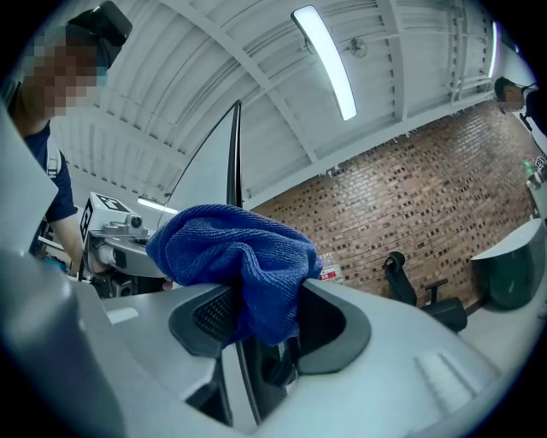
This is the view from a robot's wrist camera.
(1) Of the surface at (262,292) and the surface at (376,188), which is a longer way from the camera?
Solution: the surface at (376,188)
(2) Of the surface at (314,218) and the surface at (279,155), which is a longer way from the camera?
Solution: the surface at (279,155)
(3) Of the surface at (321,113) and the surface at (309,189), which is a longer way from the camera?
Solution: the surface at (309,189)
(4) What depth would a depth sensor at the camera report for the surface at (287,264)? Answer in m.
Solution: 0.09 m
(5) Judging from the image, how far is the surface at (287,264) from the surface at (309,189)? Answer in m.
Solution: 1.94 m
